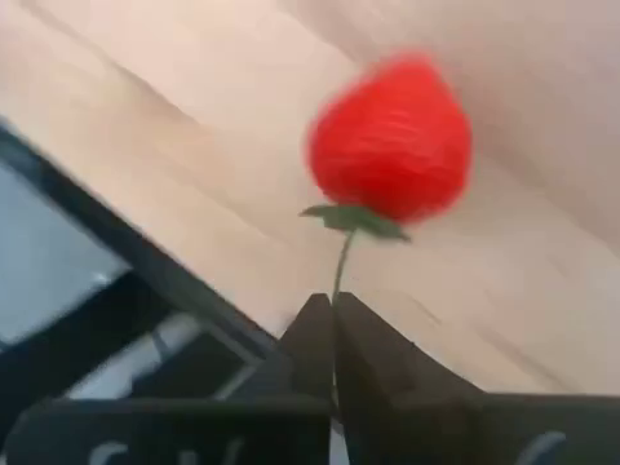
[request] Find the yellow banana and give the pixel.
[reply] I can't see the yellow banana here.
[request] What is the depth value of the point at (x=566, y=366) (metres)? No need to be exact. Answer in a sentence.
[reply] From the lens, the point at (x=566, y=366) is about 0.15 metres away.
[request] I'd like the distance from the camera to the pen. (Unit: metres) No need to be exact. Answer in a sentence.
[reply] I don't see a pen.
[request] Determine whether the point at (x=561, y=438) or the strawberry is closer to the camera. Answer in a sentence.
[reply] Out of the point at (x=561, y=438) and the strawberry, closest to the camera is the point at (x=561, y=438).
